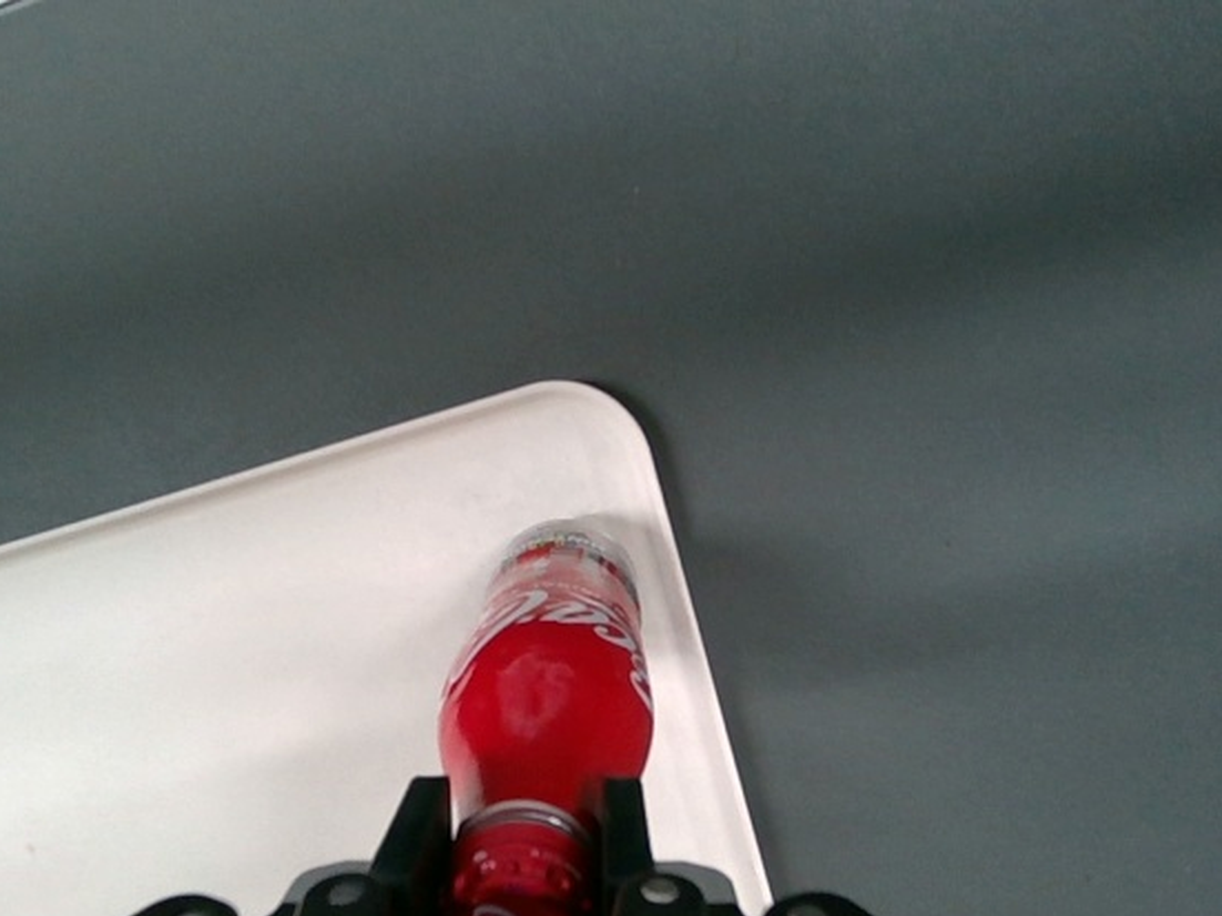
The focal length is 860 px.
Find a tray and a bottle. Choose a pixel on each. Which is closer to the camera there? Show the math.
Tray: at (129, 708), depth ≈ 34.5 cm
Bottle: at (544, 715), depth ≈ 16.3 cm
Comparison: 16.3 < 34.5
Closer to the camera: bottle
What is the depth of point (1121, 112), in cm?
28.2
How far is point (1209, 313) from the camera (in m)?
0.287
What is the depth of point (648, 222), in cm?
30.2
